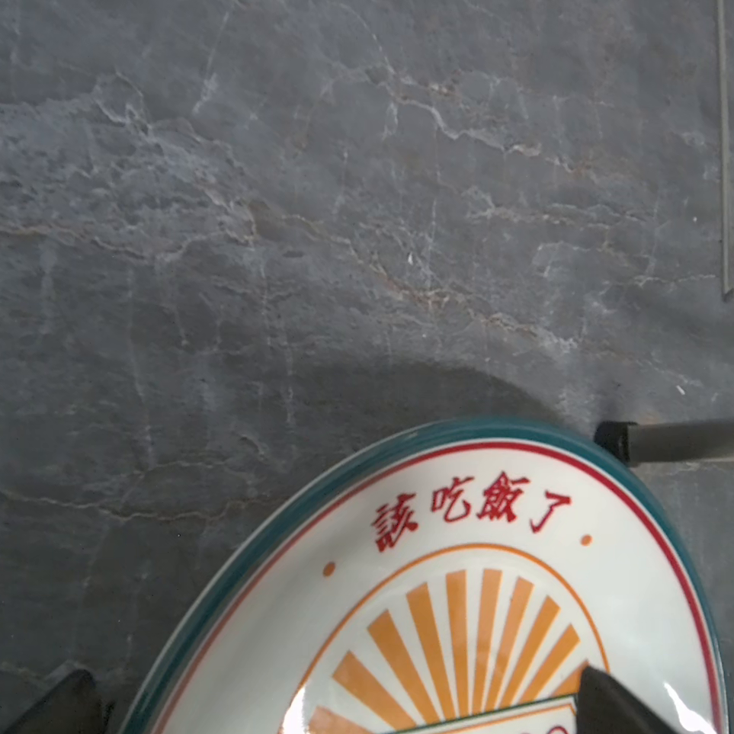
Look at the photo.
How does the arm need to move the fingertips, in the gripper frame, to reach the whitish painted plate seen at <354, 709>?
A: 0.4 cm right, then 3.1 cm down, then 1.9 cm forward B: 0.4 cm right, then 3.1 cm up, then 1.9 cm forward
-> A
